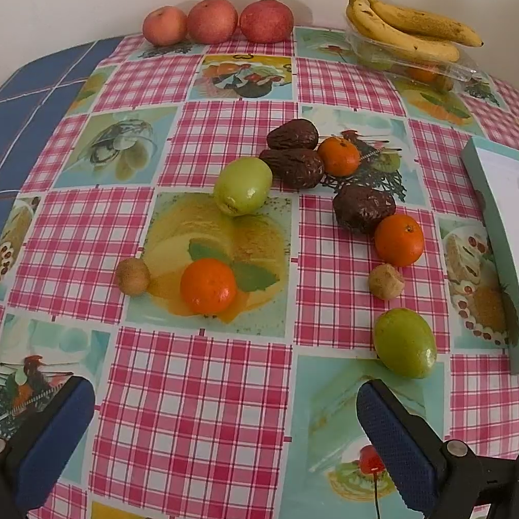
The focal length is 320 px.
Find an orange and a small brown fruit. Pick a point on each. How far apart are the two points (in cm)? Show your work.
Orange: at (207, 280), depth ≈ 19.8 cm
Small brown fruit: at (133, 275), depth ≈ 21.1 cm
Offset across the image ≈ 5.2 cm
Depth offset = 21.1 - 19.8 = 1.3 cm
Straight-line distance = sqrt(offset across the image^2 + depth offset^2) = sqrt(5.2^2 + 1.3^2) = 5.4 cm
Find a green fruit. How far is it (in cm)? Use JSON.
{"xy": [404, 341], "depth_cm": 16.7}
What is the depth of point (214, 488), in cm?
16.6
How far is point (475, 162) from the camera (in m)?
0.215
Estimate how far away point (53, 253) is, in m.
0.251
